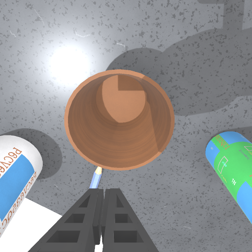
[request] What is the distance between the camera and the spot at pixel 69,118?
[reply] around 6.3 inches
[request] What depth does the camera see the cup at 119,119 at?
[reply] around 9.3 inches
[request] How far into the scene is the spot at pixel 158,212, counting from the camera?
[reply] around 12.1 inches
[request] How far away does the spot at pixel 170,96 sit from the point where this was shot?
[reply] around 9.0 inches
